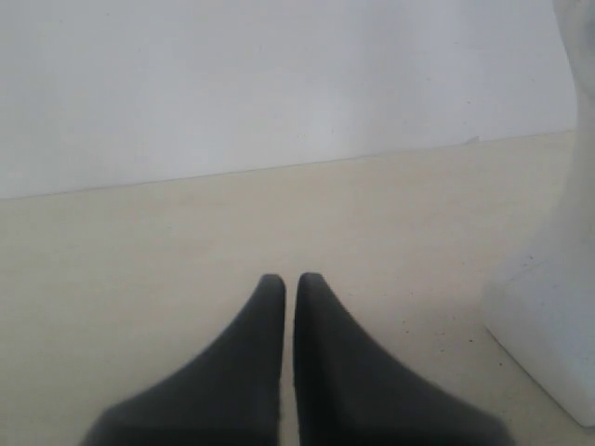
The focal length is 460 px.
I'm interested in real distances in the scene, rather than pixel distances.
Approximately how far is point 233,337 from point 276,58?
1.770ft

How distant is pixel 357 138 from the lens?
653 mm

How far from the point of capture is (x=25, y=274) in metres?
0.48

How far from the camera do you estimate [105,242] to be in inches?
20.49

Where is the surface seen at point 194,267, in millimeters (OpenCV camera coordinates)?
(-101, 66, 462)

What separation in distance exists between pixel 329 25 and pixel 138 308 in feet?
1.29

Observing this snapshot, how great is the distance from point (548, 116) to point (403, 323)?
1.542ft

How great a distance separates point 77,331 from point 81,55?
1.097ft

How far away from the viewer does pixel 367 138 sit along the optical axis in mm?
655

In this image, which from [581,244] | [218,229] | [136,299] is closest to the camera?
[581,244]

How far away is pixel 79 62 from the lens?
558mm

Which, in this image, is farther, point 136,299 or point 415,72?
point 415,72

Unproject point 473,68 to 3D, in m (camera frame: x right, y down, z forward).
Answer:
(0.239, -0.180, 0.619)

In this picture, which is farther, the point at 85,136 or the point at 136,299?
the point at 85,136

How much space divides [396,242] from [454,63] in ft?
0.94

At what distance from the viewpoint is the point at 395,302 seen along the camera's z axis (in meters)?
0.39

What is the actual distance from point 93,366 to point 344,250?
24.5 centimetres

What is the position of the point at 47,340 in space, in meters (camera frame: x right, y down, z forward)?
(-0.209, 0.117, 0.391)

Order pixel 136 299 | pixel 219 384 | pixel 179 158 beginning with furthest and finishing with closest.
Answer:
pixel 179 158
pixel 136 299
pixel 219 384

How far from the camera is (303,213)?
21.16 inches

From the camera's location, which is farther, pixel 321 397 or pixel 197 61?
pixel 197 61

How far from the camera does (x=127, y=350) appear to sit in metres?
0.37

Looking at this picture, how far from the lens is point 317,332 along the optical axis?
0.09 metres
